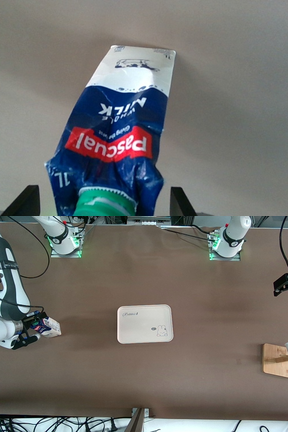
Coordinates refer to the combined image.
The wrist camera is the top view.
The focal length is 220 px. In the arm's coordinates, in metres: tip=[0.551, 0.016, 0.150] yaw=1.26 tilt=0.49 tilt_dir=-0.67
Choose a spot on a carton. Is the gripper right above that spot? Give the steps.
Carton: at (116, 156)
Spot straight below the gripper: (133, 94)
Gap right in the picture ≈ 0.011 m (as if seen from straight overhead; perspective puts the point's pixel left of the landing spot)
Gap up in the picture ≈ 0.053 m (as if seen from straight overhead; perspective puts the point's pixel below the landing spot)
Picture right, in the arm's axes = (cos(yaw), sin(yaw)) = (cos(1.26), sin(1.26)) = (0.306, 0.952)
Picture up, in the arm's axes = (-sin(yaw), cos(yaw)) = (-0.952, 0.306)
Move = gap right * picture right + gap up * picture up = 0.011 * (0.306, 0.952) + 0.053 * (-0.952, 0.306) = (-0.047, 0.027) m
New position = tip + move = (0.551, 0.016) + (-0.047, 0.027) = (0.504, 0.043) m
Length of the move = sqrt((-0.047)^2 + 0.027^2) = 0.054 m
Lined up (within 0.02 m)? 0.054 >= 0.02, so no
